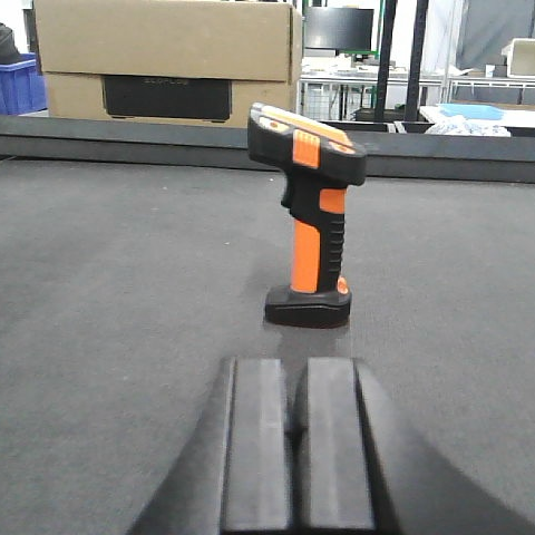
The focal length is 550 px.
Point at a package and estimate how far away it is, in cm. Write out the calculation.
Position in the image: (183, 61)
Edge pixels: (42, 57), (300, 66)
Apparent size = sqrt((300 - 42)^2 + (66 - 57)^2) = 258 px
Actual size ≈ 49.6 cm
Depth = focal length * actual size / apparent size = 550 * 49.6 / 258 = 105.7 cm
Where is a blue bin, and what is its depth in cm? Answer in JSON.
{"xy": [7, 89], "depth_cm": 185.9}
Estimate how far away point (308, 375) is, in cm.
10.7
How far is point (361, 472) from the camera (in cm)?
8.0
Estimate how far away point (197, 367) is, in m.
0.41
